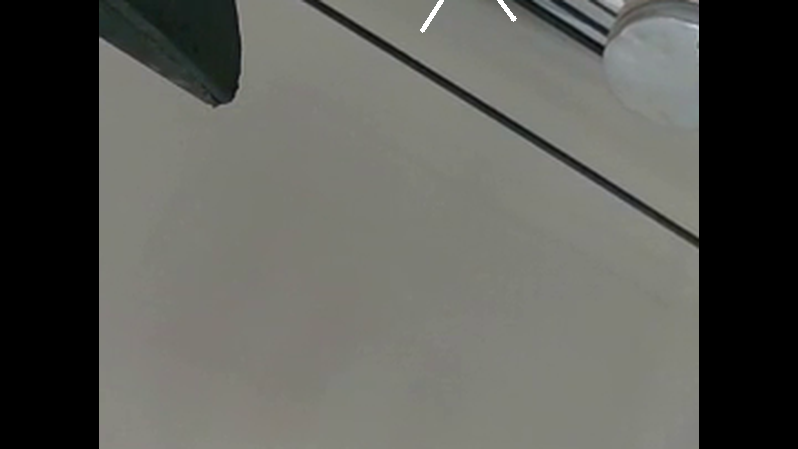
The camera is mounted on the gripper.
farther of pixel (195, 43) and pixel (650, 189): pixel (650, 189)
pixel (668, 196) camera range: 652 mm
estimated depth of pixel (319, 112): 622 mm
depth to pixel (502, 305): 565 mm
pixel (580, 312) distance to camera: 574 mm
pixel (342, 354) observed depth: 527 mm
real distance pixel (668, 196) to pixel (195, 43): 578 mm
